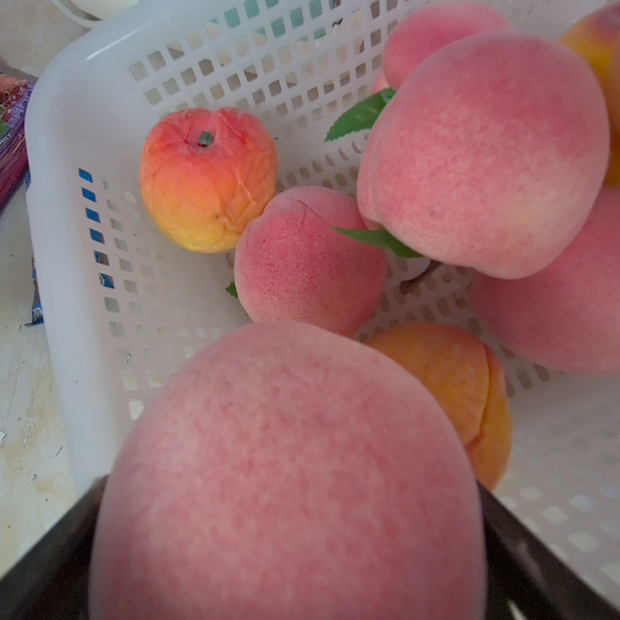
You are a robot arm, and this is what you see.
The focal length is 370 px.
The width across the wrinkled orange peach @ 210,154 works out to 7cm.
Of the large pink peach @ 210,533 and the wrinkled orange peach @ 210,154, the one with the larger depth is the wrinkled orange peach.
